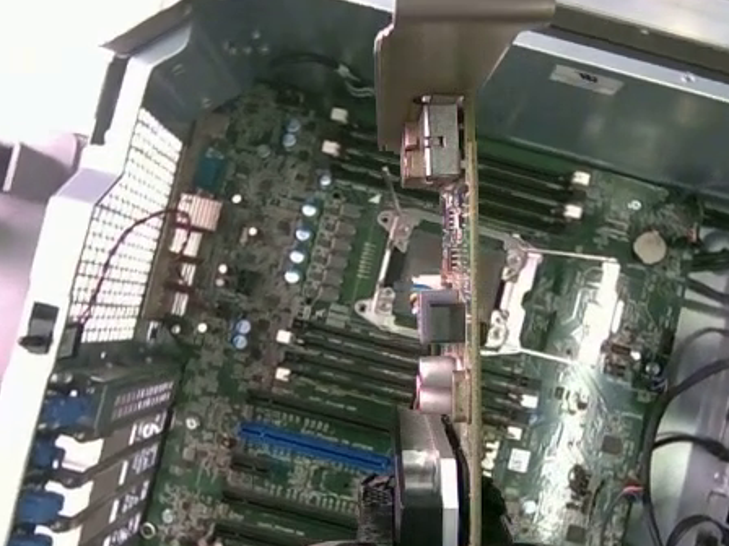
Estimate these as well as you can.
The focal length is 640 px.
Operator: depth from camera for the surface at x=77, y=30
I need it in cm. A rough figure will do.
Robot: 43 centimeters, roughly.
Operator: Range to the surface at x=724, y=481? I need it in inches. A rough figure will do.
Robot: 15 inches, roughly.
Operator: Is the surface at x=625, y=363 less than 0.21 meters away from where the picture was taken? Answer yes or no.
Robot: no
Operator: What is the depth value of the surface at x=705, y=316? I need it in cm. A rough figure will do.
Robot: About 39 centimeters.
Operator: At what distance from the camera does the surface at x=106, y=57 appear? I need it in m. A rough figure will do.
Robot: I'd say 0.27 meters.
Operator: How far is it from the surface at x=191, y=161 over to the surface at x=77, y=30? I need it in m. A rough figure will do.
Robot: Estimated: 0.14 meters.
